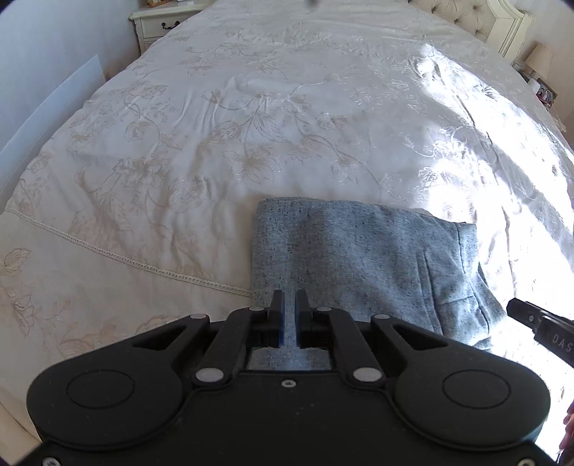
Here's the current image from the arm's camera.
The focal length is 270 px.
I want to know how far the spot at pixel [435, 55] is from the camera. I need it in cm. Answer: 78.9 centimeters or so.
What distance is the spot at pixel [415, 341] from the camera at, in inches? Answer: I'd say 3.1 inches.
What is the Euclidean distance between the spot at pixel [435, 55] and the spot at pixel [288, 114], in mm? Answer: It's about 884 millimeters.
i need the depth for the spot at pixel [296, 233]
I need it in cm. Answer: Roughly 27.8 centimeters from the viewpoint.
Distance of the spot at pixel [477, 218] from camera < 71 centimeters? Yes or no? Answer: yes
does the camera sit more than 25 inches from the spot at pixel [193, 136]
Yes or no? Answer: no
